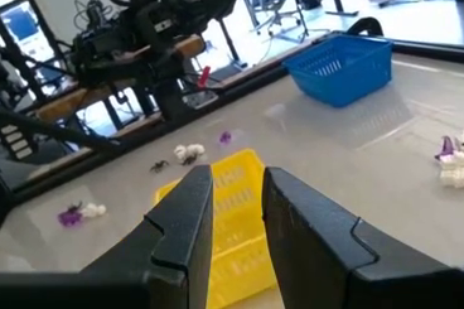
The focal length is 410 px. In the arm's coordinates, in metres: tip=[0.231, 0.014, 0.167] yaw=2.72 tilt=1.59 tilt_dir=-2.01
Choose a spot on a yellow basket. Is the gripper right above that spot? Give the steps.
Yellow basket: pixel (242, 274)
Spot straight below the gripper: below the picture
Error right in the picture ≈ -0.045 m
Error up in the picture ≈ 0.150 m
Picture right, in the arm's axes = (cos(yaw), sin(yaw)) = (cos(2.72), sin(2.72)) = (-0.912, 0.409)
Picture up, in the arm's axes = (-sin(yaw), cos(yaw)) = (-0.409, -0.912)
Move = error right × picture right + error up × picture up = -0.045 × (-0.912, 0.409) + 0.150 × (-0.409, -0.912) = (-0.020, -0.155) m
Goal = tip + move = (0.231, 0.014) + (-0.020, -0.155) = (0.211, -0.141) m
Distance to move = √((-0.020)² + (-0.155)²) = 0.156 m
Lined up (within 0.02 m)? 0.156 ≥ 0.02, so no
